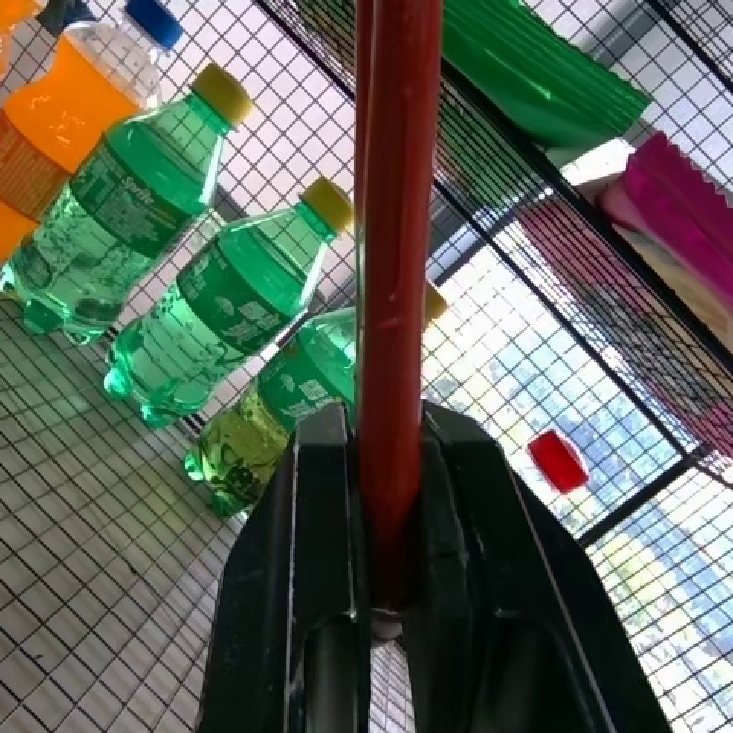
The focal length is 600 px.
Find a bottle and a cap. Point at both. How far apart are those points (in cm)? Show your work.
Bottle: at (142, 187), depth ≈ 28.7 cm
Cap: at (214, 84), depth ≈ 29.3 cm
Offset in the image plane ≈ 6.1 cm
Depth offset = 29.3 - 28.7 = 0.6 cm
Total distance = √(offset in the image plane² + depth offset²) = √(6.1² + 0.6²) = 6.1 cm
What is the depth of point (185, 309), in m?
0.31
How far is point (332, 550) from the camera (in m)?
0.06
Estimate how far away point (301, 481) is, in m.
0.07
